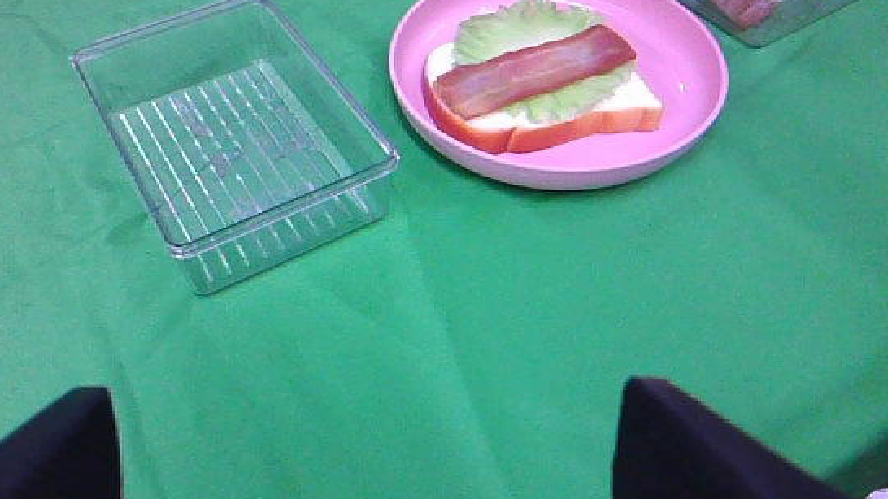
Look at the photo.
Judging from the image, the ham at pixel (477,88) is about 127 millimetres long.
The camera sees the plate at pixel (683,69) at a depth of 528 millimetres.
